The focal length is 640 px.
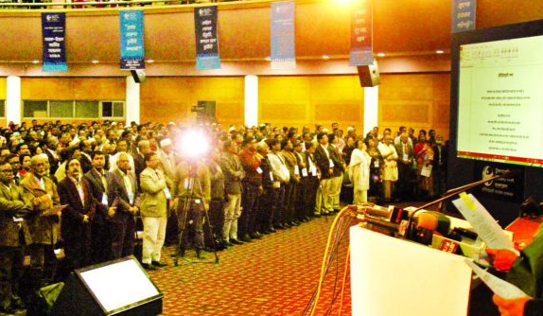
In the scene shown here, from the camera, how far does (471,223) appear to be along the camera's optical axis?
2137mm

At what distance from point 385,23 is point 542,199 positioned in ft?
37.1

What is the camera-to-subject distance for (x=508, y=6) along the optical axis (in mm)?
12270

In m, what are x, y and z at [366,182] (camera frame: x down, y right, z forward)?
(0.52, 2.06, 14.02)

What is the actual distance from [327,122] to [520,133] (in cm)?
1701

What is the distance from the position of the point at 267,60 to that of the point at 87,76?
6.27 m

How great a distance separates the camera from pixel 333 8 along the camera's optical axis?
629 inches

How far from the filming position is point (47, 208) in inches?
276

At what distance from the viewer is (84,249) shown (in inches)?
302

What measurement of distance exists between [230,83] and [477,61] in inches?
712

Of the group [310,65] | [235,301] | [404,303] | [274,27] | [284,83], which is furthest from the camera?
[284,83]

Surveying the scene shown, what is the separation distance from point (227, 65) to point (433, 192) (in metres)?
7.42

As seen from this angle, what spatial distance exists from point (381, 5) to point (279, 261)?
8.19 meters

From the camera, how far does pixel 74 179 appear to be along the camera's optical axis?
7455mm

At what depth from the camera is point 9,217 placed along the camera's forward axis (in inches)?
263

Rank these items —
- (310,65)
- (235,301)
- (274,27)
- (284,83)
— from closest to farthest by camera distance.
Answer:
(235,301), (274,27), (310,65), (284,83)

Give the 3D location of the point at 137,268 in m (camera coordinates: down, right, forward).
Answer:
(1.17, -1.43, 6.87)

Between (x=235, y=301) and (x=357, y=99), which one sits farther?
(x=357, y=99)

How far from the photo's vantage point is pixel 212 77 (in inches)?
873

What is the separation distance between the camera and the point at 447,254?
172 cm

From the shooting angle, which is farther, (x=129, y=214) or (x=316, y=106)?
(x=316, y=106)

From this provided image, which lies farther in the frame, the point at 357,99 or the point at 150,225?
the point at 357,99

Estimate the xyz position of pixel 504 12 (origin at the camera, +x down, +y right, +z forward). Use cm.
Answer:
(-281, 451, 1241)
